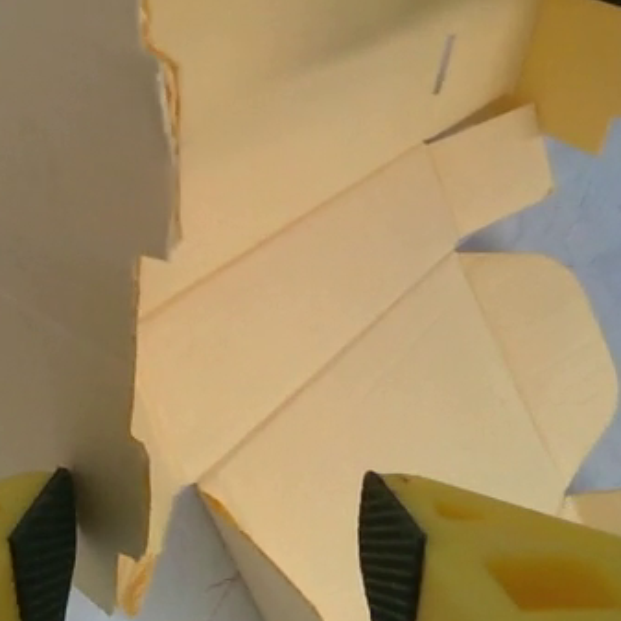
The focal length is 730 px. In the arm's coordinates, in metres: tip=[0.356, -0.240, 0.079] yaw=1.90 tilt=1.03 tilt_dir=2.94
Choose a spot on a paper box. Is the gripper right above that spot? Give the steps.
Paper box: pixel (220, 89)
Spot straight below the gripper: (14, 517)
Offset right in the image ≈ 0.020 m
Offset up in the image ≈ 0.082 m
Image right, in the arm's axes = (cos(yaw), sin(yaw)) = (cos(1.90), sin(1.90)) = (-0.323, 0.946)
Image up, in the arm's axes = (-sin(yaw), cos(yaw)) = (-0.946, -0.323)
Move = offset right · image right + offset up · image up = 0.020 · (-0.323, 0.946) + 0.082 · (-0.946, -0.323) = (-0.084, -0.008) m
Goal = tip + move = (0.356, -0.240) + (-0.084, -0.008) = (0.272, -0.248) m
Length of the move = √((-0.084)² + (-0.008)²) = 0.084 m
Lined up (within 0.02 m)? 0.084 ≥ 0.02, so no
